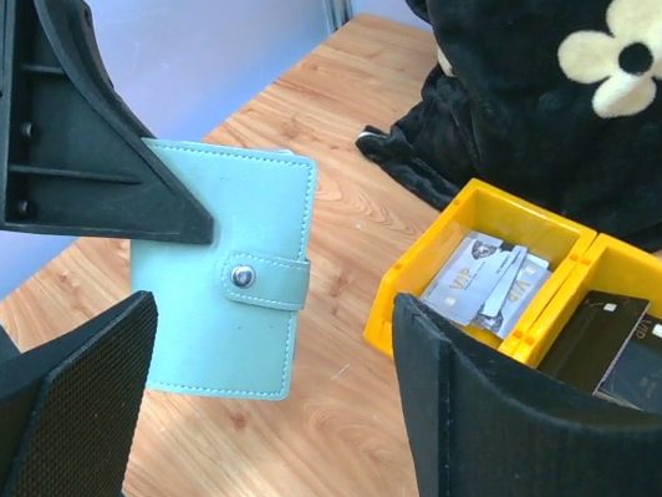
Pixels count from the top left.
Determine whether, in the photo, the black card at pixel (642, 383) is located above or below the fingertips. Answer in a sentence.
In the photo, the black card at pixel (642, 383) is below the fingertips.
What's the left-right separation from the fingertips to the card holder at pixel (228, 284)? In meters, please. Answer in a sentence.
The left/right displacement of the card holder at pixel (228, 284) relative to the tool tip is 0.022m left.
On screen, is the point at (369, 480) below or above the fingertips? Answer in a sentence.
In the photo, the point at (369, 480) is below the fingertips.
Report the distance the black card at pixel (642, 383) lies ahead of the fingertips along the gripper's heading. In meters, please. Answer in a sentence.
Ignoring sideways offset, the black card at pixel (642, 383) is ahead of the fingertips along the gripper's axis by 0.102m.
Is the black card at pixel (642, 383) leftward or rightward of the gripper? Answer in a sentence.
With respect to the fingers, the black card at pixel (642, 383) is located on the right.
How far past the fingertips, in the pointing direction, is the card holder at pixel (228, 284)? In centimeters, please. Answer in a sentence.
In the pointing direction, the distance still to close between the jaws and the card holder at pixel (228, 284) is 4.7cm.
